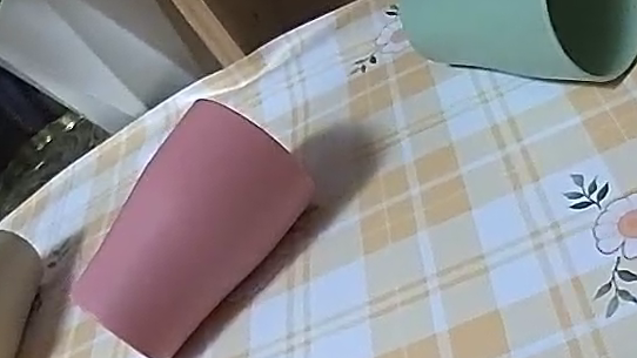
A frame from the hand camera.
- If the photo were rotated 180 degrees, would the green cup at pixel (547, 26) be to the right or left of the pink cup at pixel (213, 201)?
1) left 2) right
- 1)
- With a dark bar growing down from the image's top, would the green cup at pixel (547, 26) stay uncovered longer than the pink cup at pixel (213, 201)?
1) yes 2) no
- 2)
